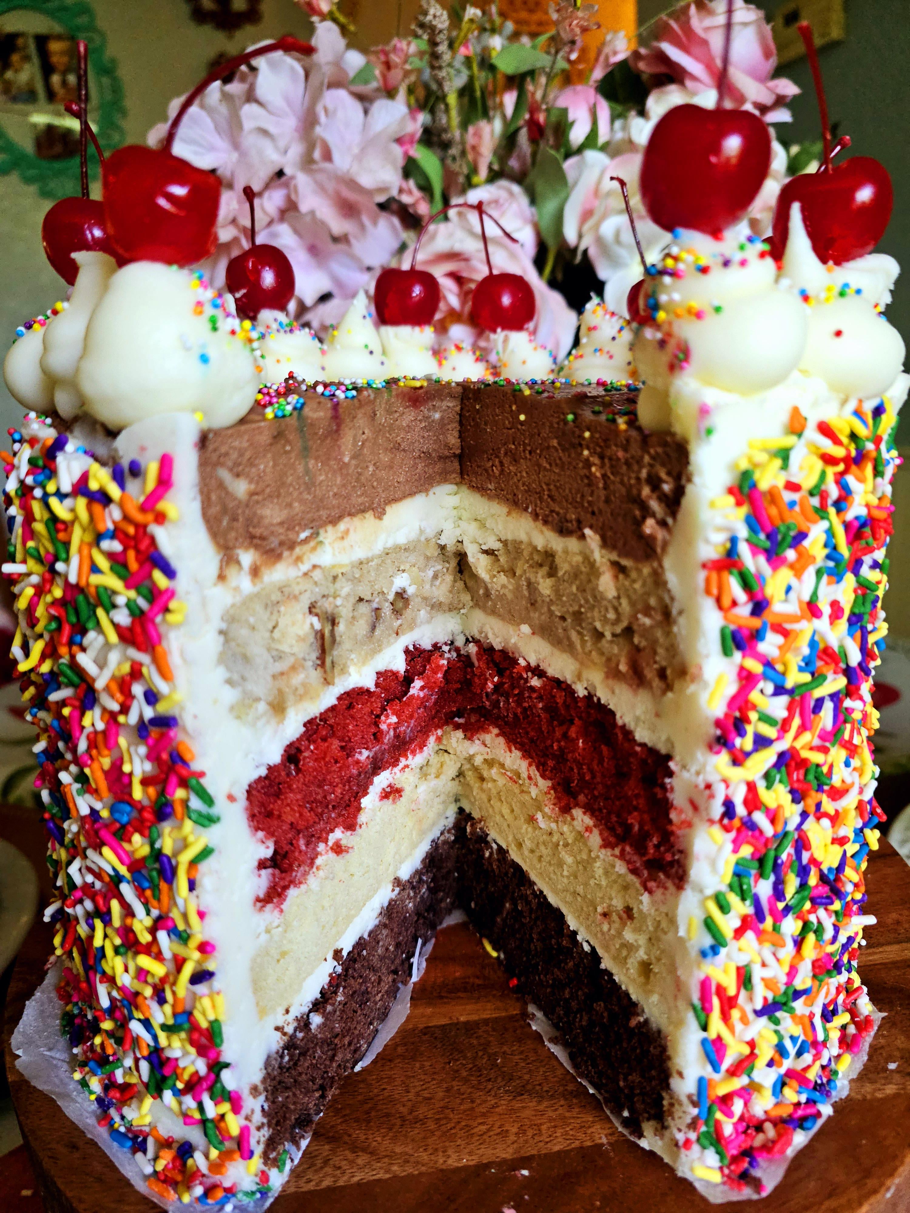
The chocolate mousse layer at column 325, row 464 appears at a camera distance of 8.8 inches.
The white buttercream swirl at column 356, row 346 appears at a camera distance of 11.4 inches.
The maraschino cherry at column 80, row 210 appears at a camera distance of 8.4 inches.
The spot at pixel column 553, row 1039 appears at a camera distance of 10.5 inches.
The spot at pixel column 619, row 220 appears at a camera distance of 12.0 inches.
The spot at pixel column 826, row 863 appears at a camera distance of 8.7 inches.
